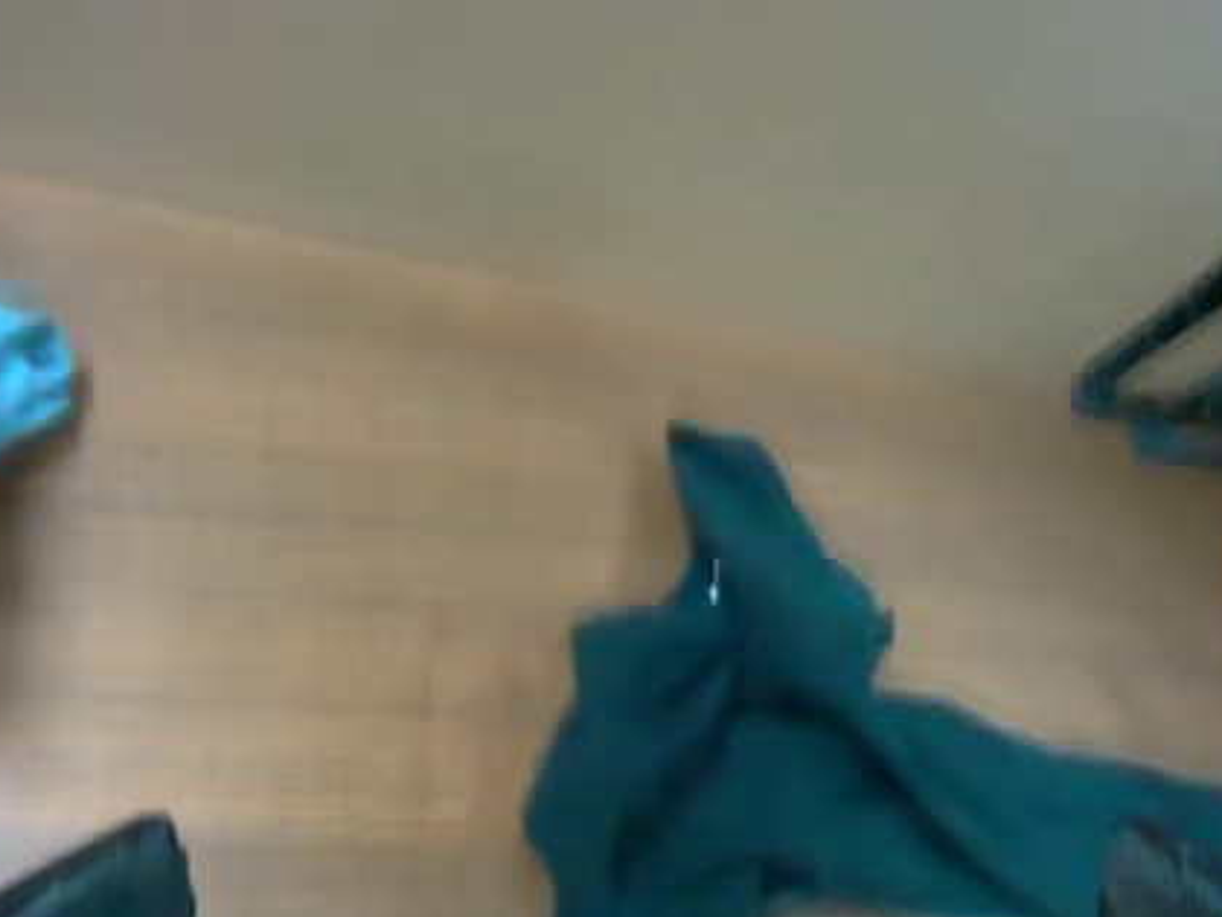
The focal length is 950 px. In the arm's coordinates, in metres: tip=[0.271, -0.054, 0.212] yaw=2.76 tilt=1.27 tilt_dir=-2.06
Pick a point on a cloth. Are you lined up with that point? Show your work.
Cloth: pixel (757, 790)
Going straight down, the gripper lands: below the picture
Gap right in the picture ≈ 0.121 m
Gap up in the picture ≈ 0.148 m
Picture right, in the arm's axes = (cos(yaw), sin(yaw)) = (cos(2.76), sin(2.76)) = (-0.928, 0.372)
Picture up, in the arm's axes = (-sin(yaw), cos(yaw)) = (-0.372, -0.928)
Move = gap right × picture right + gap up × picture up = 0.121 × (-0.928, 0.372) + 0.148 × (-0.372, -0.928) = (-0.167, -0.092) m
Goal = tip + move = (0.271, -0.054) + (-0.167, -0.092) = (0.104, -0.146) m
Length of the move = √((-0.167)² + (-0.092)²) = 0.191 m
Lined up (within 0.02 m)? 0.191 ≥ 0.02, so no
